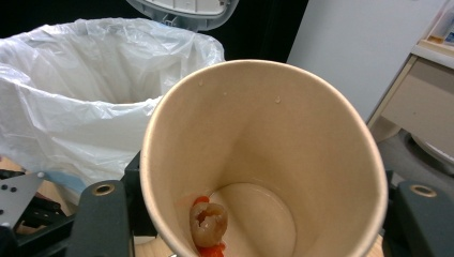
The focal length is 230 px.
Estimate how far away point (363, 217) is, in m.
0.068
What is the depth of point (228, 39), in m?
1.481
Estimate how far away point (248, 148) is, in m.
0.148
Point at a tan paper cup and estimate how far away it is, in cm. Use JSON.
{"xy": [259, 141], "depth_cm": 14.0}
